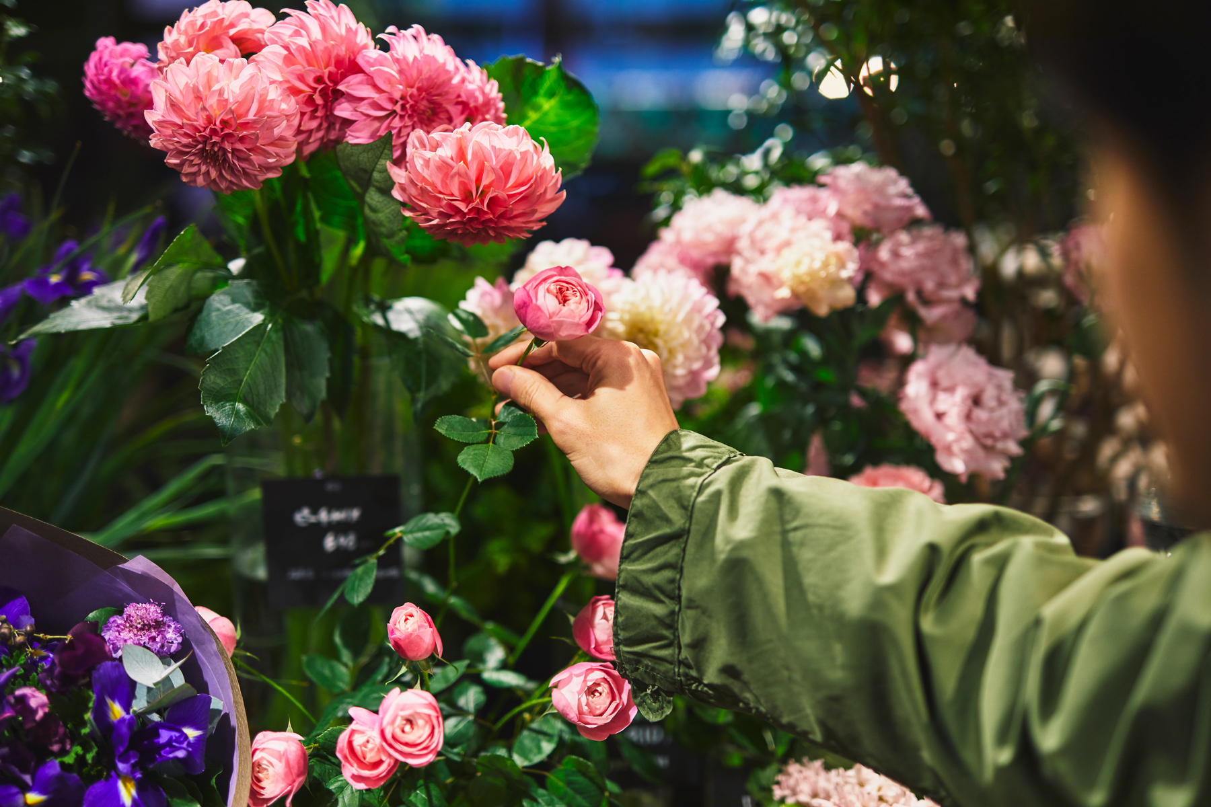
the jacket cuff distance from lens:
43.5 cm
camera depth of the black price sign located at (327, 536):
60.8 cm
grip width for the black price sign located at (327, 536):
9.8 cm
